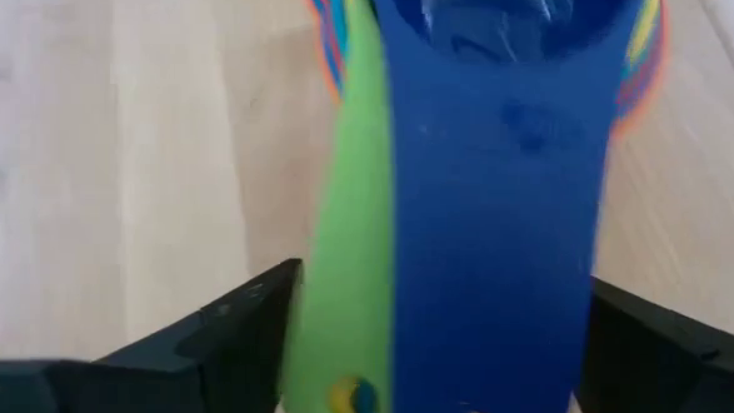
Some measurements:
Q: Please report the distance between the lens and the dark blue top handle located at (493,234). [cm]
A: Somewhere near 7.8 centimeters.
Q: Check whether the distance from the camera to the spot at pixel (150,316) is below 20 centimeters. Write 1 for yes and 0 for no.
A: 1
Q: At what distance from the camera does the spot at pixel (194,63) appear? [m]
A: The depth is 0.172 meters.
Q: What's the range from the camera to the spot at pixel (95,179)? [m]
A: Roughly 0.163 meters.
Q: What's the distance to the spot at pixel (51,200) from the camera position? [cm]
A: Roughly 16.3 centimeters.
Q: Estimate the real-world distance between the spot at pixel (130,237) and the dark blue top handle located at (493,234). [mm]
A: Looks like 137 millimeters.
